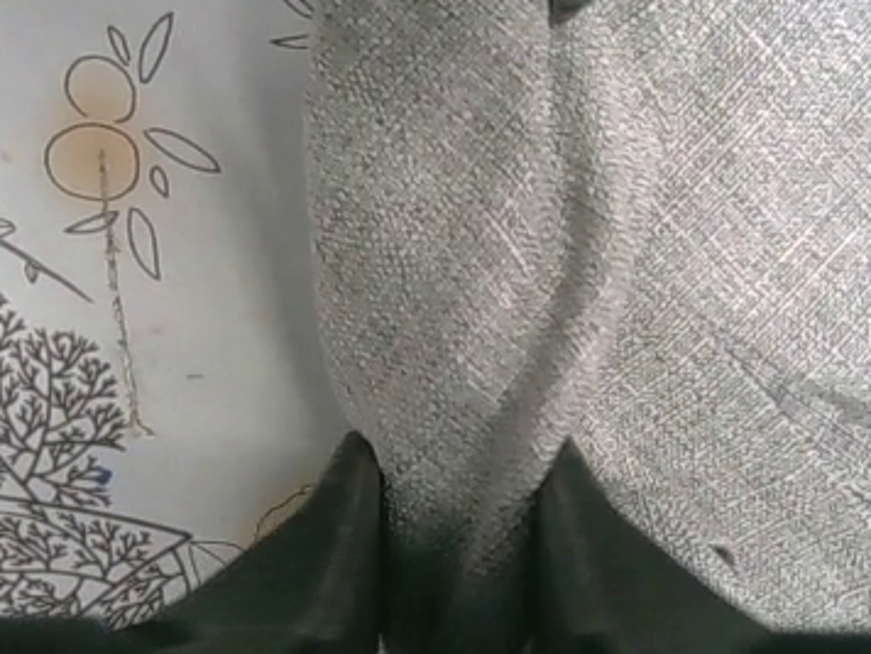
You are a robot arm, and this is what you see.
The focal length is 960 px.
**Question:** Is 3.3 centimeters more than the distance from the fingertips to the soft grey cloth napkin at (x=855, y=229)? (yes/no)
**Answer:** No

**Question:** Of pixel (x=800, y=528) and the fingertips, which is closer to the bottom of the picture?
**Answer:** Pixel (x=800, y=528)

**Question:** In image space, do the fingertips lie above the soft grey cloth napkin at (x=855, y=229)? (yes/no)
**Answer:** No

